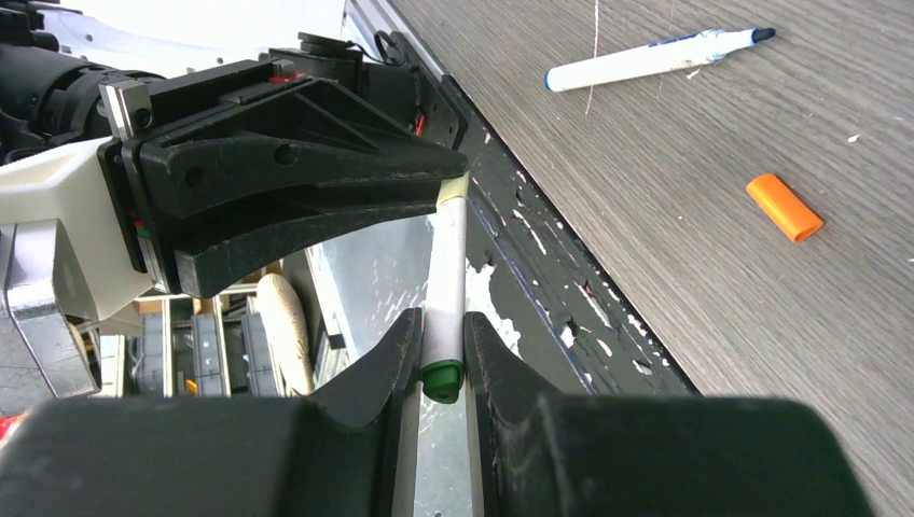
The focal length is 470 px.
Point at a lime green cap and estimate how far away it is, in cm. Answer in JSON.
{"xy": [442, 374], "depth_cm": 11.7}
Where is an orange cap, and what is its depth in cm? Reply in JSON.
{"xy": [778, 201], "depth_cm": 19.3}
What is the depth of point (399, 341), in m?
0.110
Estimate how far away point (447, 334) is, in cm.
12.9
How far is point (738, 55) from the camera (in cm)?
21.1
